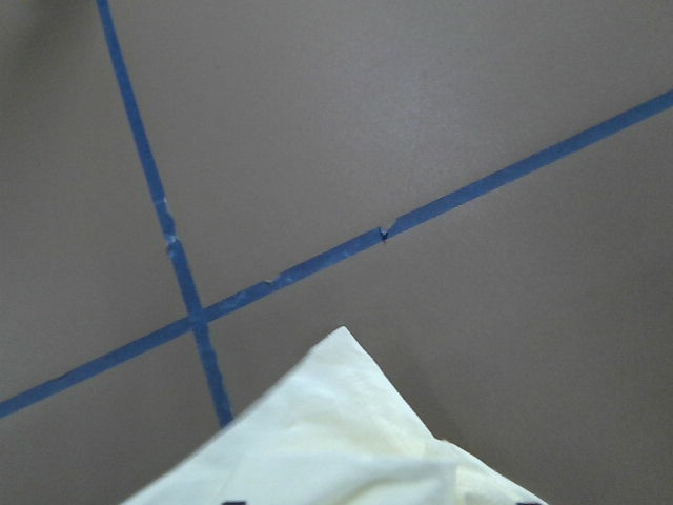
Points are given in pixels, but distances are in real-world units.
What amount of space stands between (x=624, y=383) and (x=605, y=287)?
52mm

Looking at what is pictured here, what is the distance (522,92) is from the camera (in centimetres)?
32.7

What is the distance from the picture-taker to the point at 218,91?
38.3 centimetres

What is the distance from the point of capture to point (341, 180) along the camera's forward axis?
0.33 metres

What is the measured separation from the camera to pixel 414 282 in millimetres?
292

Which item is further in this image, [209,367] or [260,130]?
[260,130]

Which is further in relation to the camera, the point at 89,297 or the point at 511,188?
the point at 89,297

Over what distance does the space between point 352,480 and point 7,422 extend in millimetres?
229

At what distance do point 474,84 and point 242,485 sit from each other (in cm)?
29.3

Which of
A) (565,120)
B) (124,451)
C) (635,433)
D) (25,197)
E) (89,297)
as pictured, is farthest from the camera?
(25,197)

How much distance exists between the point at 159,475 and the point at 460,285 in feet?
0.68

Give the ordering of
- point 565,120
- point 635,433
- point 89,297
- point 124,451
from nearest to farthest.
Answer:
1. point 635,433
2. point 124,451
3. point 565,120
4. point 89,297

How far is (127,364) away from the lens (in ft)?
1.02

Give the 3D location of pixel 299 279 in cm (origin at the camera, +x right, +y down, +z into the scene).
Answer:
(-2.4, 1.8, 30.8)

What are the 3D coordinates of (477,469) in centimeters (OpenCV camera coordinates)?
(7.1, 11.1, 24.7)

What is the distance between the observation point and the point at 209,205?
0.34 m

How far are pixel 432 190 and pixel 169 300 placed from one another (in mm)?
187

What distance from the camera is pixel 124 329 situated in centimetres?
32.0

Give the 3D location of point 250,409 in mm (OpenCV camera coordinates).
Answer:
(-50, 91, 279)

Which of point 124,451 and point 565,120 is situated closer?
point 124,451

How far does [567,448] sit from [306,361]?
0.471ft

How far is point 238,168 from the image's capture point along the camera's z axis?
1.150 feet

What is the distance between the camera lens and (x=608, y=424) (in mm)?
244
